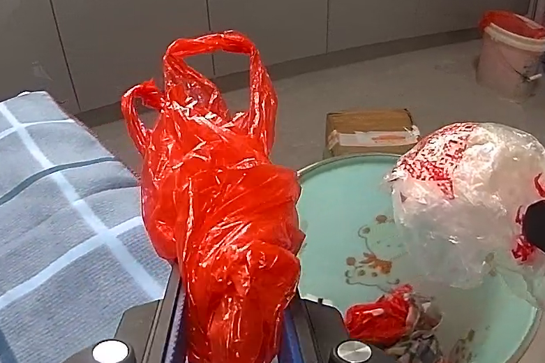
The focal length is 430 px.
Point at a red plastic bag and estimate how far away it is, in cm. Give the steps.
Position in the image: (218, 206)
Edges: (148, 233), (299, 194)
Size in the image = √((299 − 148)² + (233 − 194)²) = 156 px
Physical size ≈ 4.5 cm
Depth = focal length × physical size ÷ size in the image = 430 × 4.5 ÷ 156 = 12.4 cm
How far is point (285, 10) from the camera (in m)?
1.270
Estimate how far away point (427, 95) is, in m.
1.329
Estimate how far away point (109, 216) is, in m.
0.314
